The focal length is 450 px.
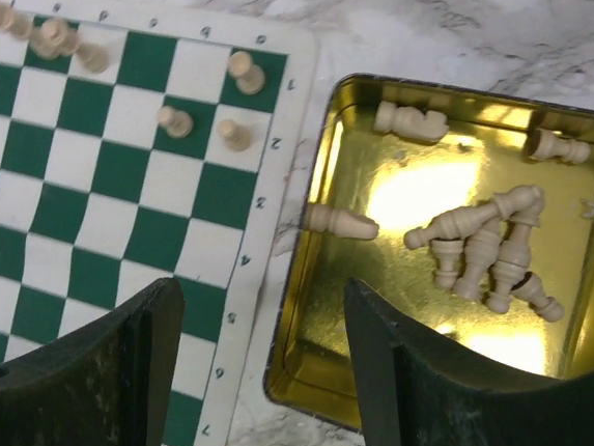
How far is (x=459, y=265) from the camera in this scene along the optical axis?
9.89 inches

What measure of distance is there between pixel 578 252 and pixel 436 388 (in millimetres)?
227

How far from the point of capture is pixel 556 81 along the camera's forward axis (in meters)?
0.256

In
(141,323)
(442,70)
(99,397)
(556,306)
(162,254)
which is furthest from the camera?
(162,254)

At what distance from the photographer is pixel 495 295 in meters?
0.241

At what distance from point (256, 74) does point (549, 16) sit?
16.8 centimetres

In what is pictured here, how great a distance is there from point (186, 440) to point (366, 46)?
0.270 metres

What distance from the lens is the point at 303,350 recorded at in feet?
0.879

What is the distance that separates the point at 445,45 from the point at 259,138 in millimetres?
121

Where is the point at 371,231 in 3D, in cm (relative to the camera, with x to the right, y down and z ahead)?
(4.1, 0.5, 24.9)

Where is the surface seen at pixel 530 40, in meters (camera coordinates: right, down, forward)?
(0.131, -0.102, 0.259)

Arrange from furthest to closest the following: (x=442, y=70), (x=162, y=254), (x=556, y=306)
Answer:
1. (x=162, y=254)
2. (x=442, y=70)
3. (x=556, y=306)

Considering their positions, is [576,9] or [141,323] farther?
[576,9]

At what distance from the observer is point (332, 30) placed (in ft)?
0.906

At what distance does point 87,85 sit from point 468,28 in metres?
0.243

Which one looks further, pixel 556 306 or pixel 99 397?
pixel 556 306

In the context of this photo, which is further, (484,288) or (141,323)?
(484,288)

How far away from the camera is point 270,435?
27.5cm

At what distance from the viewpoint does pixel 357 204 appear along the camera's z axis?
26.6cm

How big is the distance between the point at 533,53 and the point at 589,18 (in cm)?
3.3

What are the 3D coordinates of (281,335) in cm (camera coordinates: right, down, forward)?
(-0.8, 5.9, 23.4)

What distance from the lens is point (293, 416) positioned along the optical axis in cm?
27.3

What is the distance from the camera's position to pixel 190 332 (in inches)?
11.13
